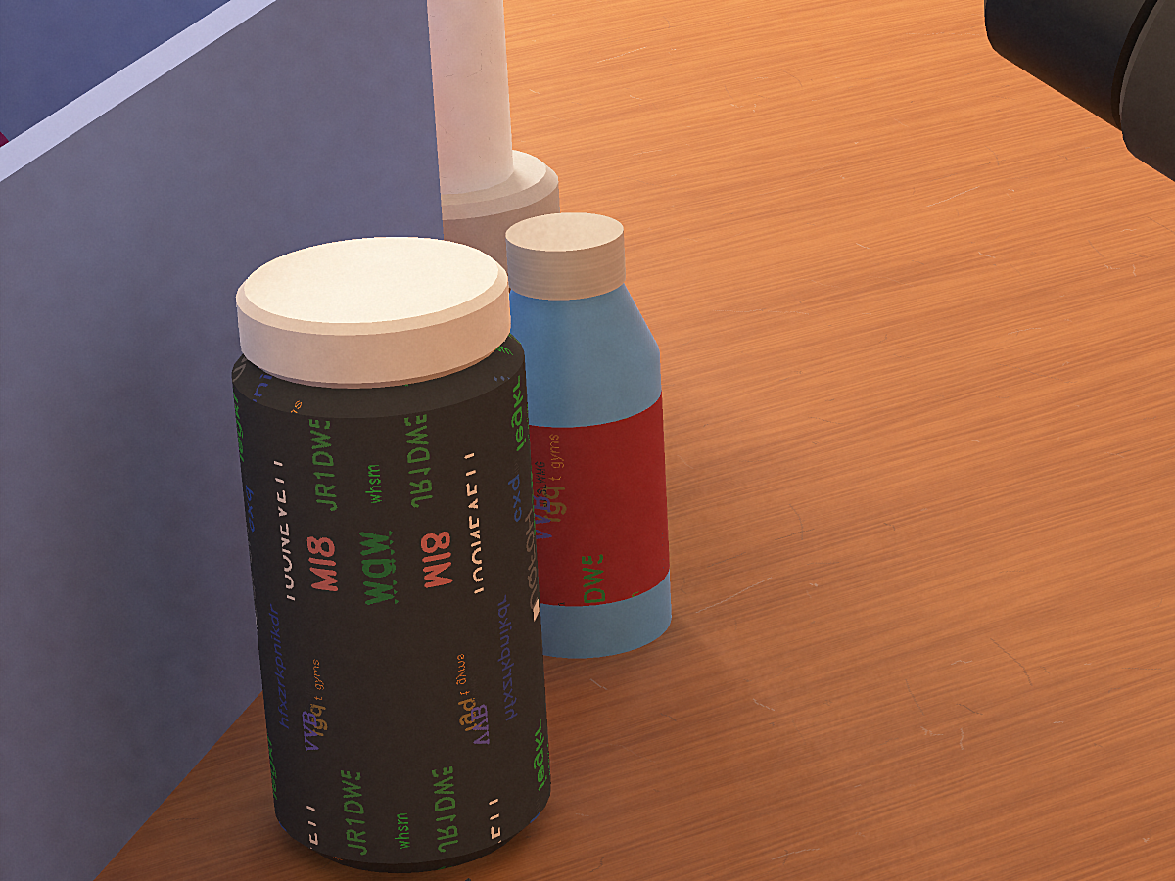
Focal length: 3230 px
Q1. I need the depth offset of the bottle at (590, 437) relative to the jar at (393, 551), please.
A1. Just about 112 mm.

Q2. What's the z-distance of the spot at pixel (210, 10) from the camera?
A2. 916 mm from the camera.

Q3. Find the depth of the spot at pixel (510, 628).
A3. Looks like 726 mm.

Q4. From the camera's point of view, is the spot at pixel (305, 45) more than 2000 mm away?
A4. nope

Q5. Compared with the spot at pixel (253, 650), is the spot at pixel (996, 420) closer to the camera?
A5. nope

